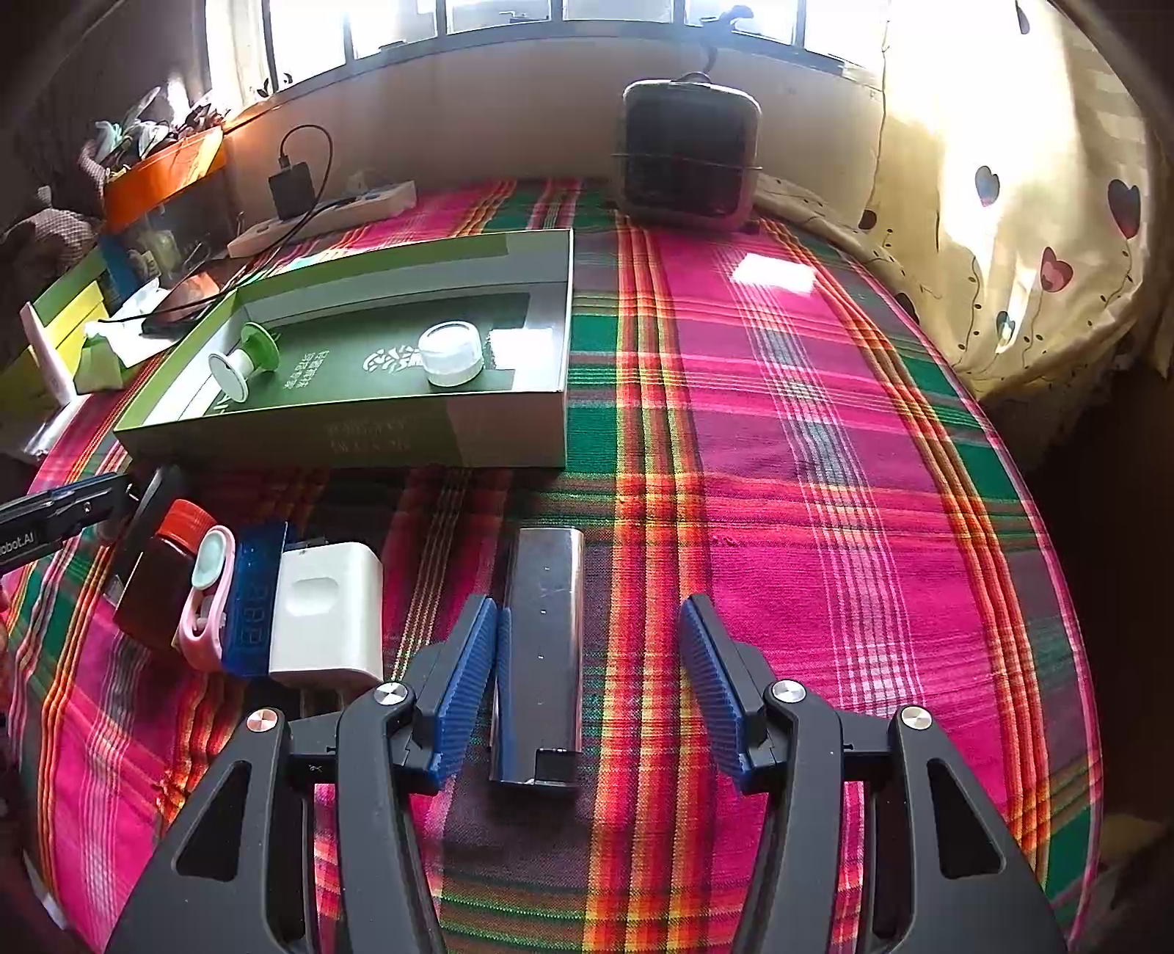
depth to the small dark heater (centimetres): 28
gripper opening for the dark metallic bar (centimetres): 2
